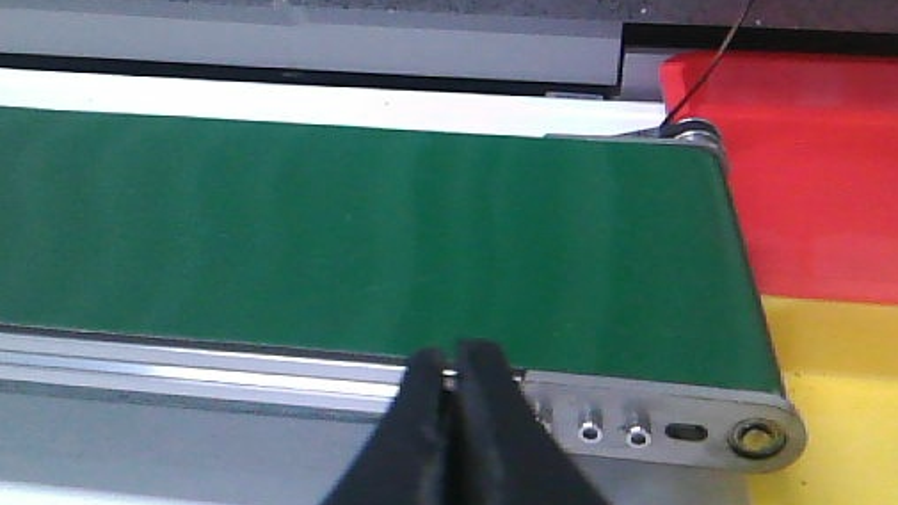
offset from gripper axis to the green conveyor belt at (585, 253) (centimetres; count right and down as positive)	(+4, +6)
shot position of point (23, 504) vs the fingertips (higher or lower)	lower
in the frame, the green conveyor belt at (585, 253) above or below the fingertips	above
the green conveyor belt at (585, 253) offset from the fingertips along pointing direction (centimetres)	18
